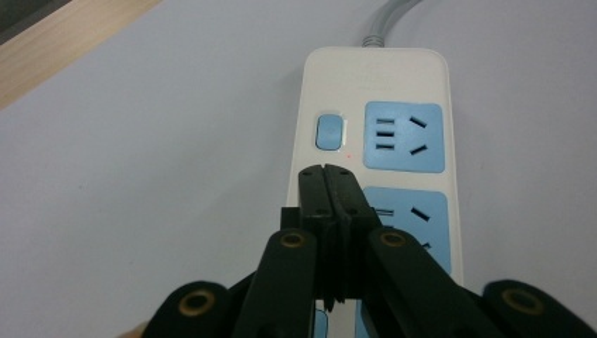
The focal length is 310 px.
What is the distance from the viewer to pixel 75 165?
0.185 meters

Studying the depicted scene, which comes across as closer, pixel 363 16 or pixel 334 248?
pixel 334 248

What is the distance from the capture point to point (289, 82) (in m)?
0.192

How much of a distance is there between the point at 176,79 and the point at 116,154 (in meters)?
0.061

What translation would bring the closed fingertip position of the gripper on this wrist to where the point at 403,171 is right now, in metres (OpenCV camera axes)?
(0.035, -0.006, 0.019)

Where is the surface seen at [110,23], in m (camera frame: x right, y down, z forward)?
(-0.152, -0.118, 0.246)

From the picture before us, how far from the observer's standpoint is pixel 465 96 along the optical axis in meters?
0.176

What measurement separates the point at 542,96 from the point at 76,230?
27.3cm

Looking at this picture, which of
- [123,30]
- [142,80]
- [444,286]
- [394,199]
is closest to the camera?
[444,286]

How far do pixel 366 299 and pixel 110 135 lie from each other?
0.611 feet

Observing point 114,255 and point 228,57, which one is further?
point 228,57

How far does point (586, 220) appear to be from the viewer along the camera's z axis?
0.474 ft

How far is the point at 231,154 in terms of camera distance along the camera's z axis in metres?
0.177

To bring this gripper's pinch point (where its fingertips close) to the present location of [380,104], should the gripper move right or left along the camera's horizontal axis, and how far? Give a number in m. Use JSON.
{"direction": "right", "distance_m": 0.029}

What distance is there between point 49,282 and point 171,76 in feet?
0.450

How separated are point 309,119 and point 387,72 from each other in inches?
1.83

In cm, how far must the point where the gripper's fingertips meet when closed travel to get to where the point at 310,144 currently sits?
3.6

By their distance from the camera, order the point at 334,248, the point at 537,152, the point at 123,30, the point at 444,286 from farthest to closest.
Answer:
the point at 123,30 → the point at 537,152 → the point at 334,248 → the point at 444,286

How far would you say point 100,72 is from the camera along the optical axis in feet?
0.695

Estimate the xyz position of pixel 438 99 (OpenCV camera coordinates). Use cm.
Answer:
(6.7, -3.3, 14.3)

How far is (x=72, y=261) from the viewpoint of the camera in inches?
6.37

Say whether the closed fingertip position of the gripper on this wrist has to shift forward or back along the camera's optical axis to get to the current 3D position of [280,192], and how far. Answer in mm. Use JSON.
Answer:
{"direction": "forward", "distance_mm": 53}

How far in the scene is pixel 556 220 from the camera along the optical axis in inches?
5.74

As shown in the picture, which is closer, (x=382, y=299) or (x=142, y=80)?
(x=382, y=299)

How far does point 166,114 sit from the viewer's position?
192 mm

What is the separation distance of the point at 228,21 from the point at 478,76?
0.555 feet

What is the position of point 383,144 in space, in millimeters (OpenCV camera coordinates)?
(39, -11, 137)
